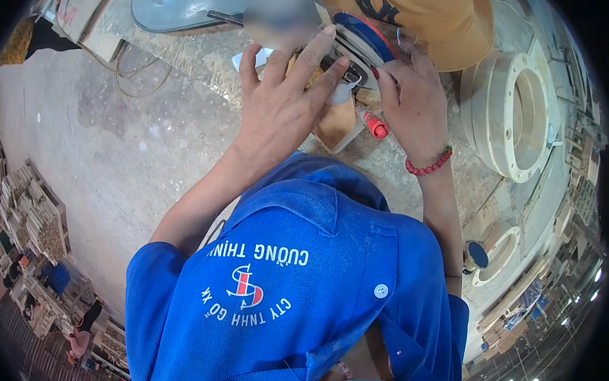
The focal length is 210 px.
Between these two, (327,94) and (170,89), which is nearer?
(327,94)

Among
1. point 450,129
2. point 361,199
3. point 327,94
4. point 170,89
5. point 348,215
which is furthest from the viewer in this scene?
point 170,89

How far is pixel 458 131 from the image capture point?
14.92 inches

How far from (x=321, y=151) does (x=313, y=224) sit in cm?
23.8

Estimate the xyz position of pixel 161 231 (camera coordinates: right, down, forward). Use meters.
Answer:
(-0.196, 0.055, 0.239)

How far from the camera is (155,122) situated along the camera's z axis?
3.422 ft

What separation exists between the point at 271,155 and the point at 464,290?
0.985m

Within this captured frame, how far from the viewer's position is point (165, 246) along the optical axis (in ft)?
0.651

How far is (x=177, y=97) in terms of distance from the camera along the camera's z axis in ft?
3.303

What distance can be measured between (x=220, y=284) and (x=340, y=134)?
0.260m

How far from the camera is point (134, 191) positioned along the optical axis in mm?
1212

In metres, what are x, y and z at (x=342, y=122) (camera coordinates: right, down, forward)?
(0.058, -0.103, 0.305)

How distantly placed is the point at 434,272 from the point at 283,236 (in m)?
0.155

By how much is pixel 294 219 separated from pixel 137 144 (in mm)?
1479

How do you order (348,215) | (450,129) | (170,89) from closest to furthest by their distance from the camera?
1. (348,215)
2. (450,129)
3. (170,89)

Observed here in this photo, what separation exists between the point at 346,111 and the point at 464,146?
33.8 cm

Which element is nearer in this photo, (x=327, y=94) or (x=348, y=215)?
(x=348, y=215)

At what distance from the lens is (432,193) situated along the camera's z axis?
8.32 inches

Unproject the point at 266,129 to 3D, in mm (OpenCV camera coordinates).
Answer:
(-37, -61, 204)

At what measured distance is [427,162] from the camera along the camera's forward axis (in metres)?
0.194

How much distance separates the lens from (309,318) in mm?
131

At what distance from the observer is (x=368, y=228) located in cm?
17.9
